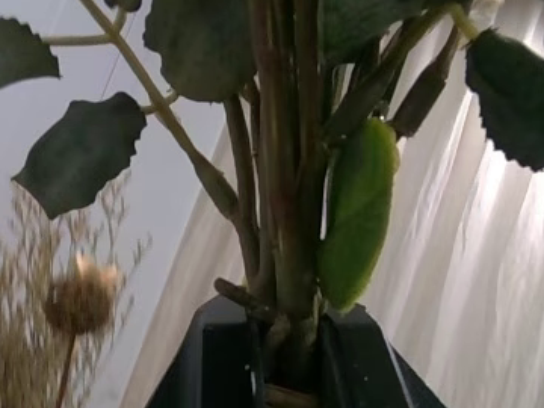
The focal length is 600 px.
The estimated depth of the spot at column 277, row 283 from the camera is 9 cm.
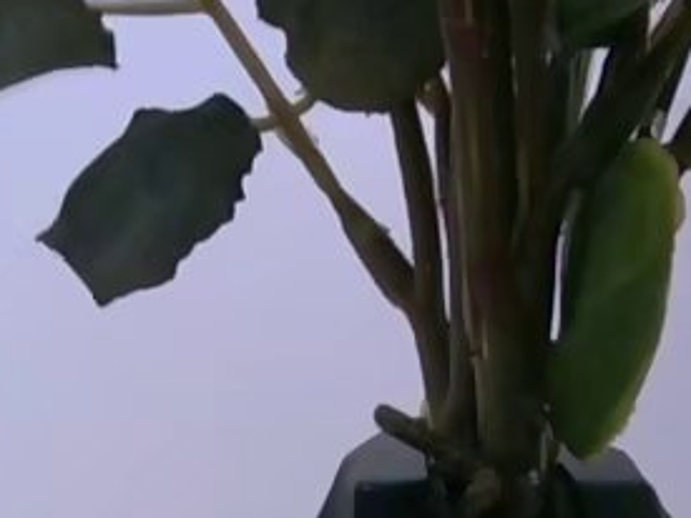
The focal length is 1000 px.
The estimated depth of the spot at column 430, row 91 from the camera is 9 cm.
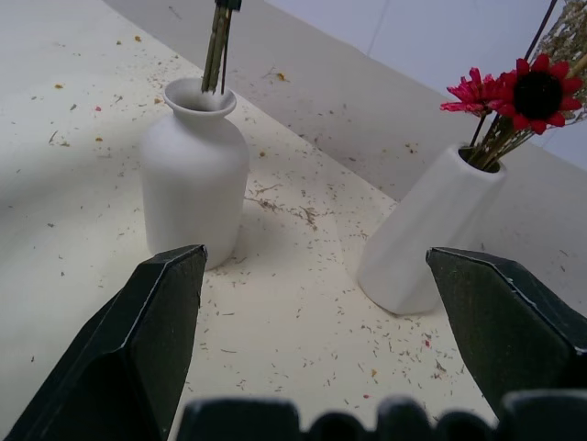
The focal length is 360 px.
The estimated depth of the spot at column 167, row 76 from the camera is 52 cm.
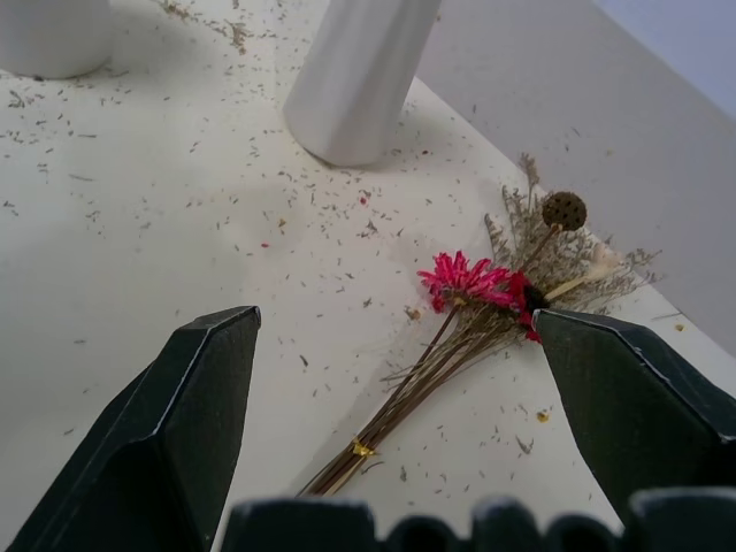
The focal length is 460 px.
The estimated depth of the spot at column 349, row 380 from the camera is 25 cm.
